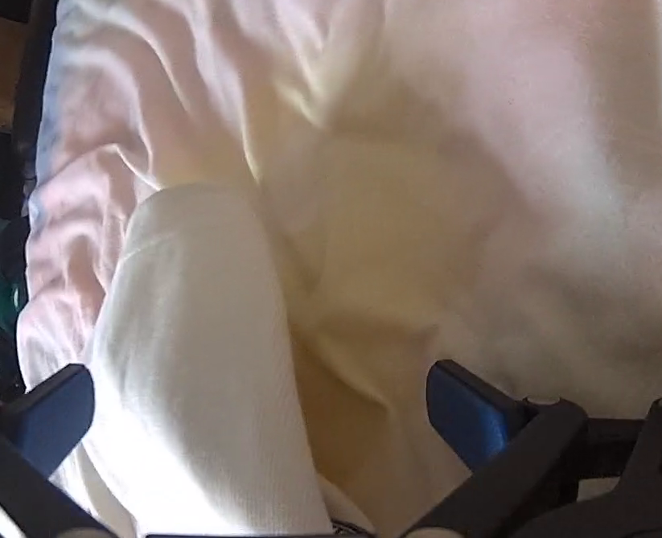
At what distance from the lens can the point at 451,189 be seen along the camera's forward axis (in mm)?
143

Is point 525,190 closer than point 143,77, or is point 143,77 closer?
point 525,190

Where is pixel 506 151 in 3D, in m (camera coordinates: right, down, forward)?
(0.039, -0.025, 0.128)

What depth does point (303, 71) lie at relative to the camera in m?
0.210

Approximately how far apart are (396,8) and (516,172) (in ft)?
0.230

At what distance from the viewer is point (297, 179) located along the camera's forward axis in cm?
20.8

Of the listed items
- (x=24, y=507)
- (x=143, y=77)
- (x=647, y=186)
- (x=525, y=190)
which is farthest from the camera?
(x=143, y=77)

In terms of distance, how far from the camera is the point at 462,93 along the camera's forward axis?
13.9 centimetres

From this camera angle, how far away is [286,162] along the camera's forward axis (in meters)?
0.215

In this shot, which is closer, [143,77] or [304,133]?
[304,133]

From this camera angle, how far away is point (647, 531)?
0.057 meters

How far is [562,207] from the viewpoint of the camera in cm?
11.4

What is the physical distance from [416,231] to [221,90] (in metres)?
0.152

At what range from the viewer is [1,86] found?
49.86 inches

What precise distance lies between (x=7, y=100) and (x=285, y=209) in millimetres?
1397

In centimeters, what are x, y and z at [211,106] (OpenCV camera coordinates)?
(-5.6, -7.6, 27.1)

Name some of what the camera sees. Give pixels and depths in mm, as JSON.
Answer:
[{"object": "bedsheet", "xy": [533, 53], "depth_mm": 120}]

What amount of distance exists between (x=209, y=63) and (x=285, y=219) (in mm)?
113
